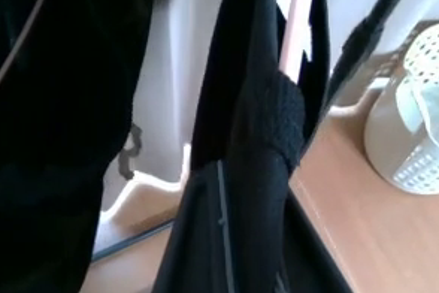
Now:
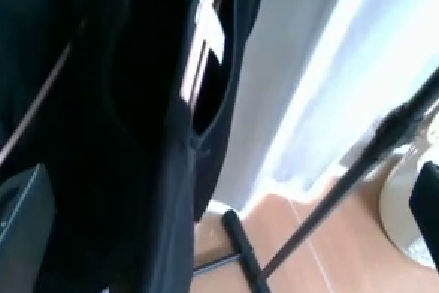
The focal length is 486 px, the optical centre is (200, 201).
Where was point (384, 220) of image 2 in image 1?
[369, 153]
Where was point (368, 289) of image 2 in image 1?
[356, 219]
